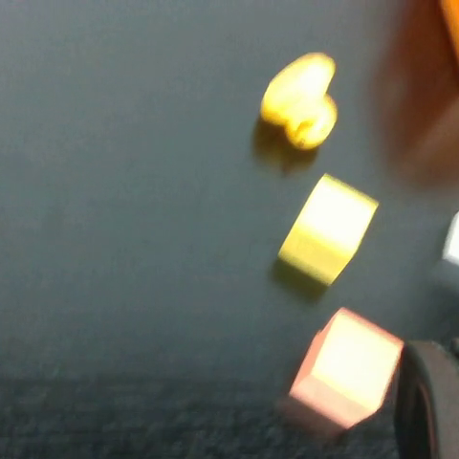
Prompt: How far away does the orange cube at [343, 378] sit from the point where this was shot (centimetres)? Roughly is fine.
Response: Maybe 28 centimetres.

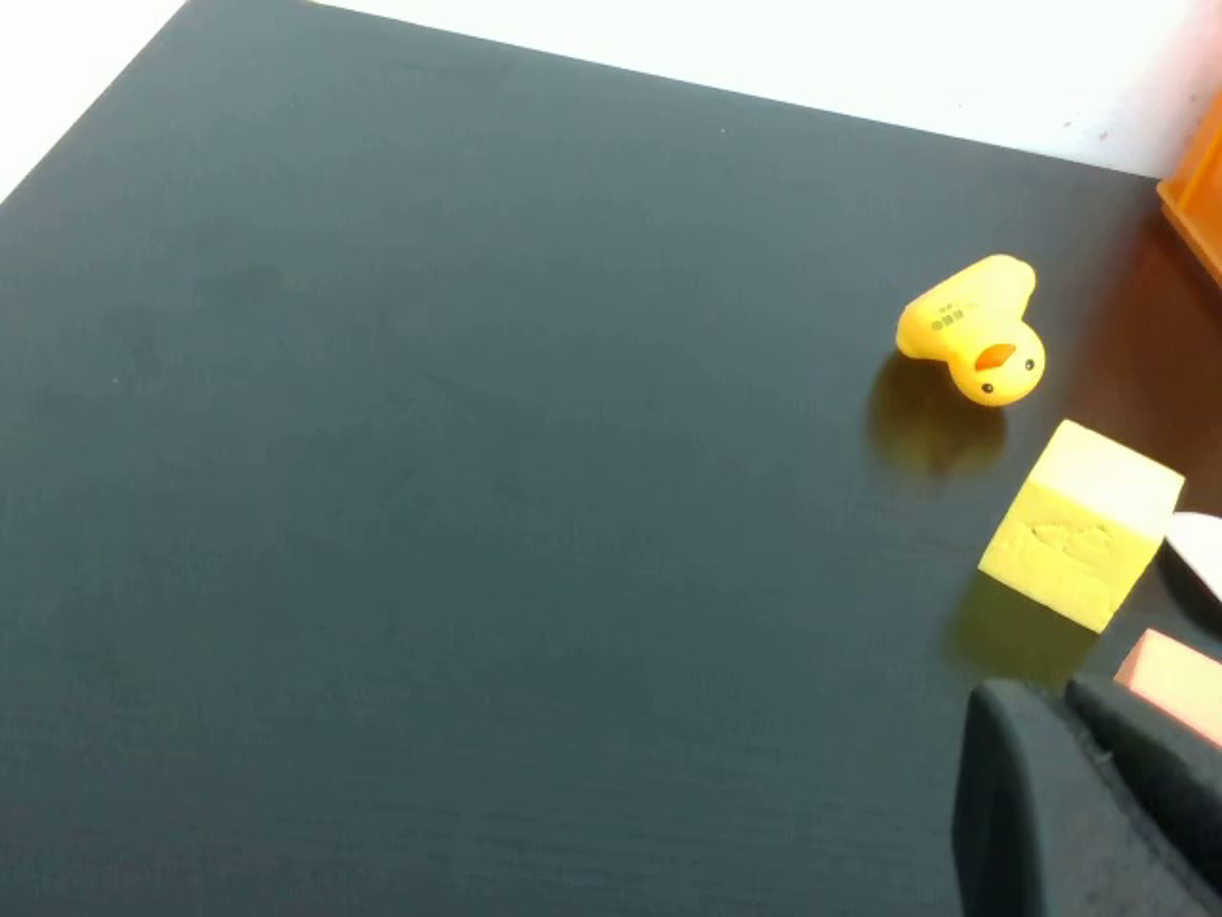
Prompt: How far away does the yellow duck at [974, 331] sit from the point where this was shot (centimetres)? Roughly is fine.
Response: Maybe 38 centimetres.

